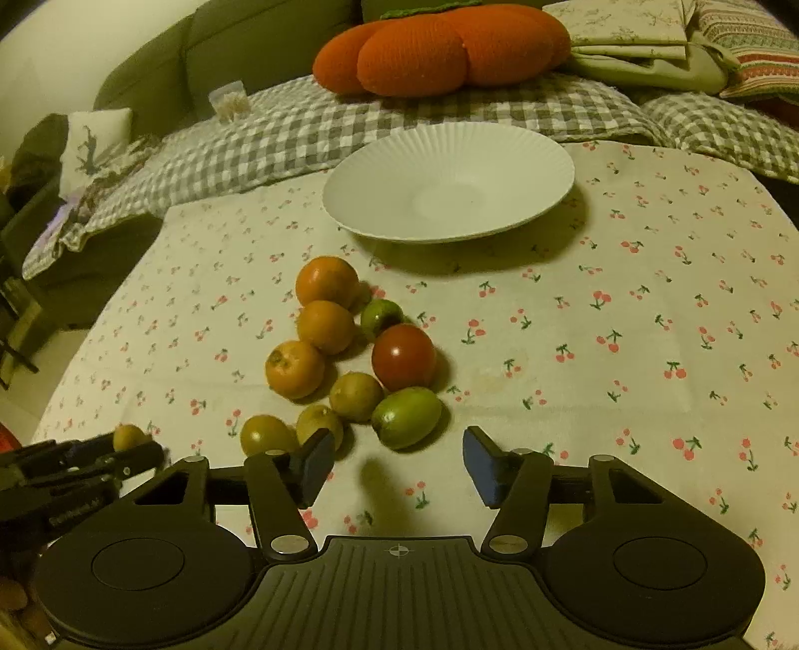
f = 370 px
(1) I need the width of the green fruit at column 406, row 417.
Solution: 3 centimeters
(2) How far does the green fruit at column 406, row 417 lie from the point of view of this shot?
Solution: 17 centimeters
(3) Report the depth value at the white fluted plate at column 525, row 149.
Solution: 29 centimeters
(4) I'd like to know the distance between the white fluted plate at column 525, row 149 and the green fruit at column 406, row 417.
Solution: 27 centimeters
